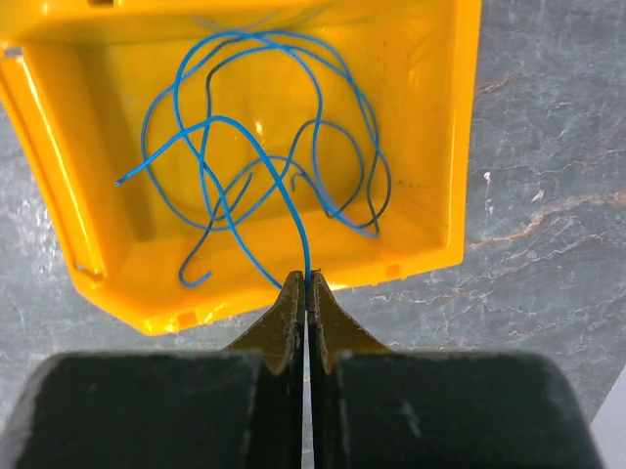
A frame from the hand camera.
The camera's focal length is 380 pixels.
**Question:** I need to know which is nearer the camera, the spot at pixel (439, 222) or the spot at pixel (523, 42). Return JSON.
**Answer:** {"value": "spot at pixel (439, 222)"}

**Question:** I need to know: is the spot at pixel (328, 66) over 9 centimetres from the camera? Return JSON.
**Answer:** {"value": true}

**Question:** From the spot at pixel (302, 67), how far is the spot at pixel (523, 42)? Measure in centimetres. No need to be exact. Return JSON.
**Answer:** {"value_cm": 14}

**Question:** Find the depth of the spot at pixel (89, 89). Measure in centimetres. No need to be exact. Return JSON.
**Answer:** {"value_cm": 18}

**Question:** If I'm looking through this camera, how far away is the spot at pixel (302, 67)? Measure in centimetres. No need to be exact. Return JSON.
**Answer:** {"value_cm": 20}

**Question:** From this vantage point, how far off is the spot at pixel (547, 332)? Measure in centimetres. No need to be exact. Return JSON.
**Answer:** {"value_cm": 32}

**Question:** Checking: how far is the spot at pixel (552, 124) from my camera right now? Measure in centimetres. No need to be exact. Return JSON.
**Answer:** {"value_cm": 25}

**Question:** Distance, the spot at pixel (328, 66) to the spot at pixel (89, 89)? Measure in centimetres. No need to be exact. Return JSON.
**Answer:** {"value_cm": 12}

